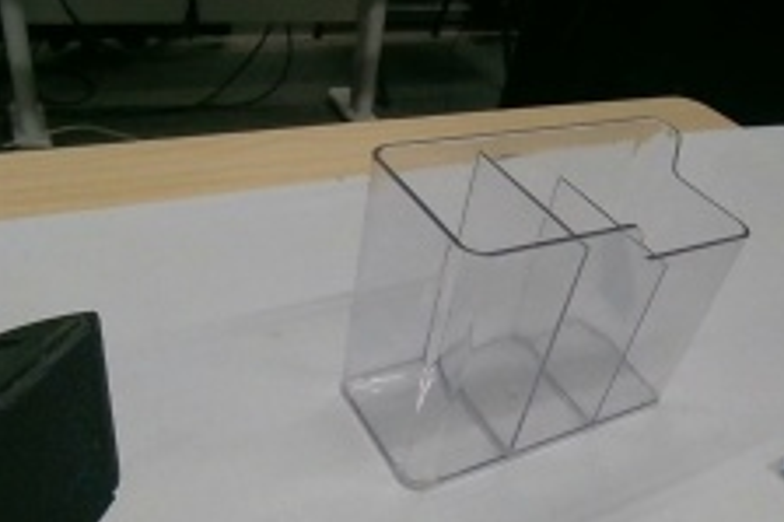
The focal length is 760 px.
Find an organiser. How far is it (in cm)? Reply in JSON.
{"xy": [530, 317], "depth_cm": 22.9}
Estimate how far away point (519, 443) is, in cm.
28.2
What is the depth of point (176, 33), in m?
1.967
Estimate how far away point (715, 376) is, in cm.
34.2
